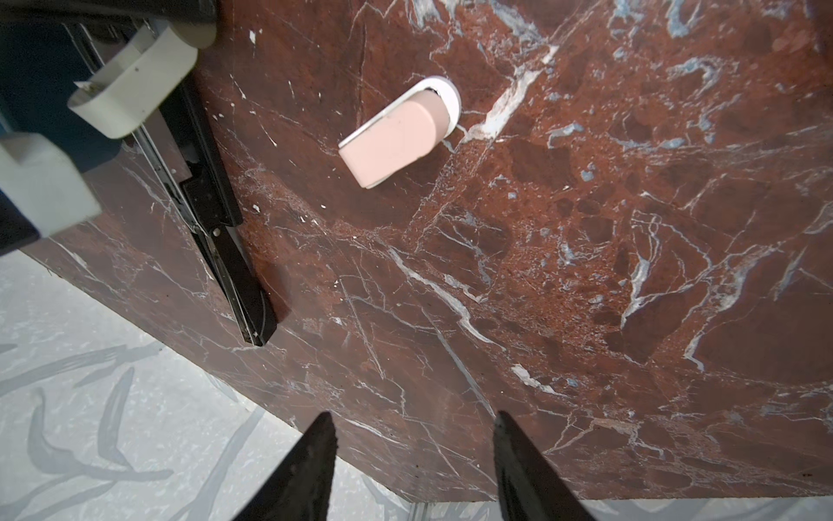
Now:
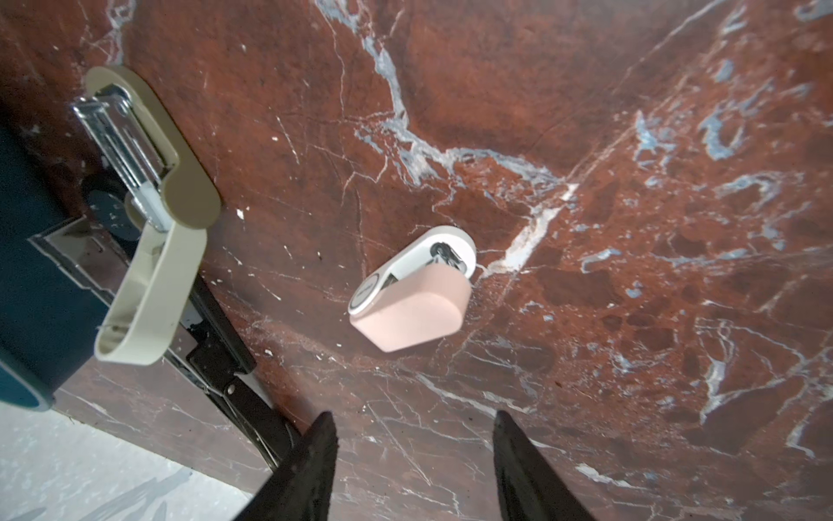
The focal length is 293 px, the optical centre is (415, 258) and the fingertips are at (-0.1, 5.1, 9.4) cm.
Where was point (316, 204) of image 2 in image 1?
[326, 36]
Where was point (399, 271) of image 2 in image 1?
[390, 112]
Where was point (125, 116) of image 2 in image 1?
out of view
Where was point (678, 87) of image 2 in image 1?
out of view
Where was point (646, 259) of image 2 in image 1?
[602, 140]
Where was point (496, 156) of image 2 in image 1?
[493, 4]
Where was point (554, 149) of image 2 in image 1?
[543, 4]
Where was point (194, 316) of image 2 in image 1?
[193, 153]
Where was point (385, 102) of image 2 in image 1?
out of view
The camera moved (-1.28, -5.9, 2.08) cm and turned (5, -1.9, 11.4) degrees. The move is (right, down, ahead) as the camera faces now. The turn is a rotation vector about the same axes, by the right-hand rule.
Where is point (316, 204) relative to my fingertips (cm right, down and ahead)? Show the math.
In image 1: (326, 36)
Lens distortion: small, but non-square pixels can throw off triangulation
Depth by eye ≈ 14.0 cm
Right of the camera ≈ -4.7 cm
Down from the camera ≈ -2.4 cm
Offset = (right, down, depth) - fingertips = (-4.7, -2.4, 14.0) - (-0.1, 5.1, 9.4) = (-4.6, -7.5, 4.6) cm
Between the fingers? no
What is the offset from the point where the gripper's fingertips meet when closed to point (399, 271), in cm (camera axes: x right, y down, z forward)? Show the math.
In image 1: (390, 112)
Lens distortion: small, but non-square pixels can throw off triangulation
Depth by eye ≈ 13.8 cm
Right of the camera = (x - centre x) * depth / focal length = (399 - 415) * 13.8 / 293 = -0.8 cm
Down from the camera = (y - centre y) * depth / focal length = (271 - 258) * 13.8 / 293 = 0.6 cm
Offset = (right, down, depth) - fingertips = (-0.8, 0.6, 13.8) - (-0.1, 5.1, 9.4) = (-0.7, -4.5, 4.4) cm
Between the fingers? no
